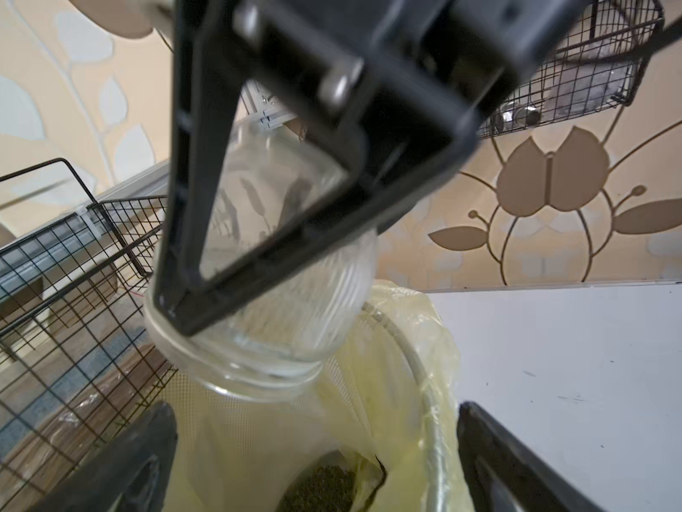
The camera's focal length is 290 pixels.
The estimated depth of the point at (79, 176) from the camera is 277mm.
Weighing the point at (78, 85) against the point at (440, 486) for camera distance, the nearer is the point at (440, 486).
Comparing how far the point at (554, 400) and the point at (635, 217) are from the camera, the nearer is the point at (554, 400).
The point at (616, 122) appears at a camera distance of 448mm.
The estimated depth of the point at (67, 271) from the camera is 249mm.
